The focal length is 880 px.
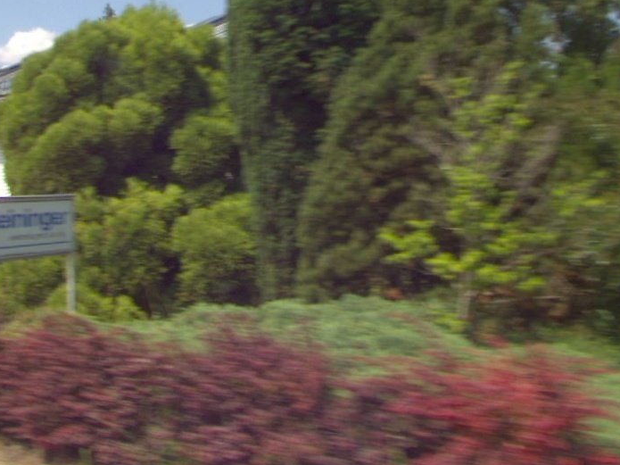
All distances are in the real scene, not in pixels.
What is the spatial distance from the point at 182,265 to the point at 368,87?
16.3 ft

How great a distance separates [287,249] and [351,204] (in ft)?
4.35

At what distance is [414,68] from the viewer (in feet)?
23.1

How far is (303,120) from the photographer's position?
8166mm

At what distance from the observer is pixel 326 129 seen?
27.5 ft

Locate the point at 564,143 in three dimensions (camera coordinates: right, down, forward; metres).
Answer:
(1.86, -0.64, 6.80)

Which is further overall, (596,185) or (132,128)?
(132,128)

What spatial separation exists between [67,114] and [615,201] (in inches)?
231

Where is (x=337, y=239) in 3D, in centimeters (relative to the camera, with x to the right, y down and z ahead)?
(24, 6, 851)

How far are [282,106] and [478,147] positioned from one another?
2053 millimetres

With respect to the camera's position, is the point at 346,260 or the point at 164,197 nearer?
the point at 346,260

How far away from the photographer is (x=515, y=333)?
7.01 metres

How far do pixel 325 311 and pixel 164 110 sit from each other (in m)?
3.79

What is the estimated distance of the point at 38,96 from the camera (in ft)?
31.1

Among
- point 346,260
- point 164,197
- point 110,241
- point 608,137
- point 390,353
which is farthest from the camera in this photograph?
point 164,197

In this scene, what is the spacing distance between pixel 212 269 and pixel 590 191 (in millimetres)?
4262

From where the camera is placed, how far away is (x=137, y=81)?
9.81 m

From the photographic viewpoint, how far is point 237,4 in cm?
782

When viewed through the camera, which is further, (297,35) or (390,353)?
(297,35)

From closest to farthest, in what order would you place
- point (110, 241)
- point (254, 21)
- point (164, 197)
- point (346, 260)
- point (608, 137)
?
1. point (608, 137)
2. point (346, 260)
3. point (254, 21)
4. point (110, 241)
5. point (164, 197)

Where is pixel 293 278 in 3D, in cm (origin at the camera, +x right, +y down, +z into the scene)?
(-18, 42, 840)

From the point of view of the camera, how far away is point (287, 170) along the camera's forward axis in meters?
8.14

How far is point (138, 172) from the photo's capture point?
11.5 m
